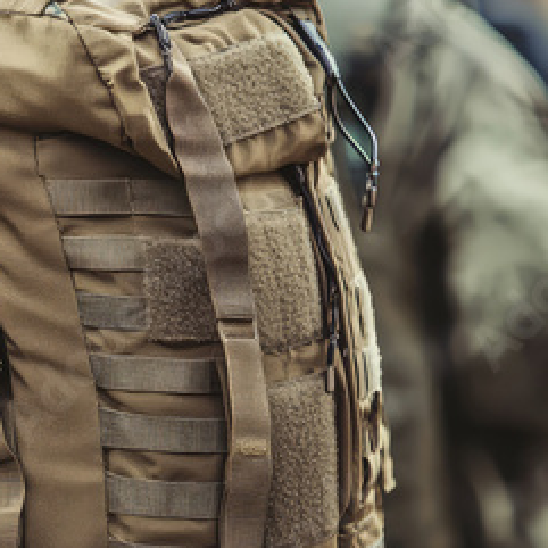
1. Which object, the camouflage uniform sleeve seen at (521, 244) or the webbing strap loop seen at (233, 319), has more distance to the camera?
the camouflage uniform sleeve
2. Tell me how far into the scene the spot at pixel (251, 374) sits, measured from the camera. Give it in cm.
110.4 cm
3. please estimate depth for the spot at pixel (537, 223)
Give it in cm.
185.4 cm
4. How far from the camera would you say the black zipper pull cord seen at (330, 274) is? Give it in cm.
118.8 cm
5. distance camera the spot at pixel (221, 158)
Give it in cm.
110.3 cm
